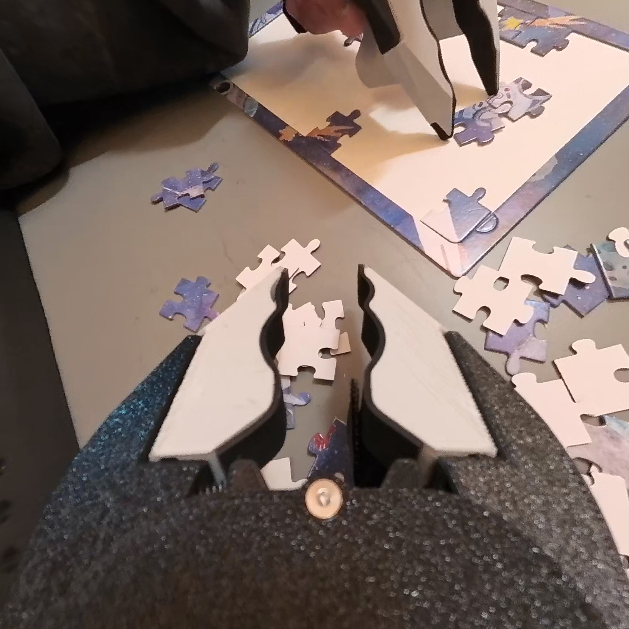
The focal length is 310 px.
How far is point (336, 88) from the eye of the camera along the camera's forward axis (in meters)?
0.233

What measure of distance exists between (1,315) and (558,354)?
32.3 cm

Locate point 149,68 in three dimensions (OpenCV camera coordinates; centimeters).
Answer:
(-13.0, -19.7, 24.3)

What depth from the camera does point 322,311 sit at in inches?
7.13

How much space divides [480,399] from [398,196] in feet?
0.508

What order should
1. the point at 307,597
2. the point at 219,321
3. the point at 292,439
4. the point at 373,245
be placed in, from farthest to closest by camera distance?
the point at 373,245 → the point at 292,439 → the point at 219,321 → the point at 307,597

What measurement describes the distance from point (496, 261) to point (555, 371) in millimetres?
63

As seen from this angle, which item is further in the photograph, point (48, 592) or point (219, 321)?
point (219, 321)

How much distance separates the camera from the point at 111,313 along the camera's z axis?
21.1 cm

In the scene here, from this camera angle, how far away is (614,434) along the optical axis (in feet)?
0.431

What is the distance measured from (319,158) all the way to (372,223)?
0.067m

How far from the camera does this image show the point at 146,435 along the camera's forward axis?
6.8 centimetres

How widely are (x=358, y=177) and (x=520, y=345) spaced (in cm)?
14.1

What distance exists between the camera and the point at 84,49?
0.220 metres

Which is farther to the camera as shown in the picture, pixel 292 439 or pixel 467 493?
pixel 292 439

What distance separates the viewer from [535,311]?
15.4 centimetres

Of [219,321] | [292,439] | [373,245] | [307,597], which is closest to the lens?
[307,597]

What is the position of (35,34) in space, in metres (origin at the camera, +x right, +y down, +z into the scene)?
(-0.184, -0.187, 0.206)

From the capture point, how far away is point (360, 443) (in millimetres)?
154

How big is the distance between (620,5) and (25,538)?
19.02 inches

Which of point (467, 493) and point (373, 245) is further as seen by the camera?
point (373, 245)

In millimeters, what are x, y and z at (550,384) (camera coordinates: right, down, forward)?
(112, 32, 142)

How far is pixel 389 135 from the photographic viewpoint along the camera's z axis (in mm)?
209
